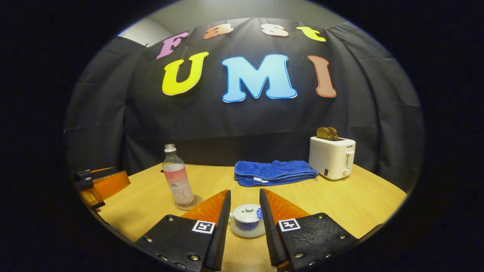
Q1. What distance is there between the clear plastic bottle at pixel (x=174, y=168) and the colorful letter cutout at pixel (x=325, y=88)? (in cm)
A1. 80.9 centimeters

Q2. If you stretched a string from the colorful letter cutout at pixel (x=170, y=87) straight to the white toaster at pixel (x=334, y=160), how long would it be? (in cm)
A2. 91.1 centimeters

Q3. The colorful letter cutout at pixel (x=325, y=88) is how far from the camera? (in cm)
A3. 52.3 centimeters

